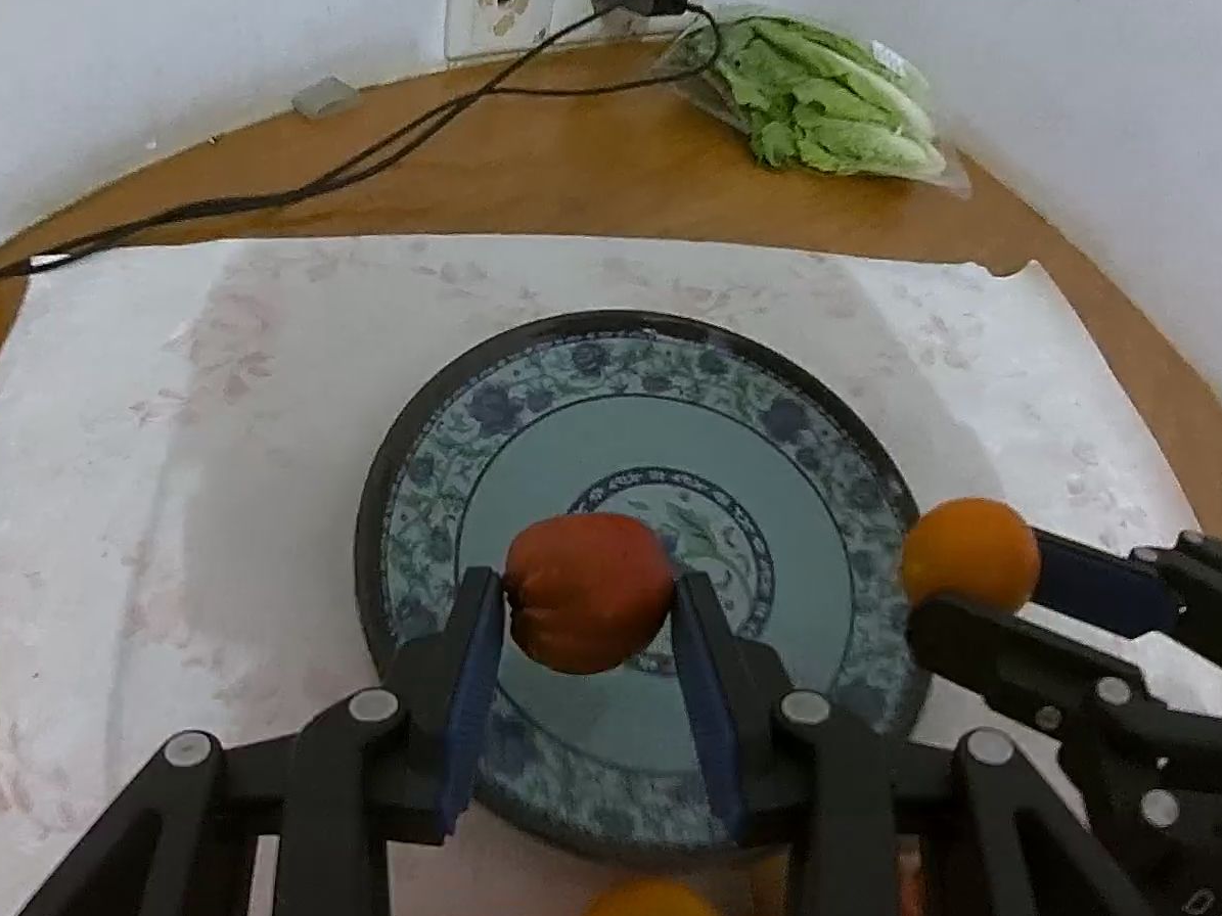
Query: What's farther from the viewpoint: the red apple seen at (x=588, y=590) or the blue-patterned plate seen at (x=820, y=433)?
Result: The blue-patterned plate, by depth.
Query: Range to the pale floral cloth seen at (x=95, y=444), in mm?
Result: It's roughly 166 millimeters from the lens.
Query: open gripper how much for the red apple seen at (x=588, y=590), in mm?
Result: Close to 31 millimeters.
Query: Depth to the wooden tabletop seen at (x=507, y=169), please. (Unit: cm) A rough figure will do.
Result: I'd say 30 centimeters.
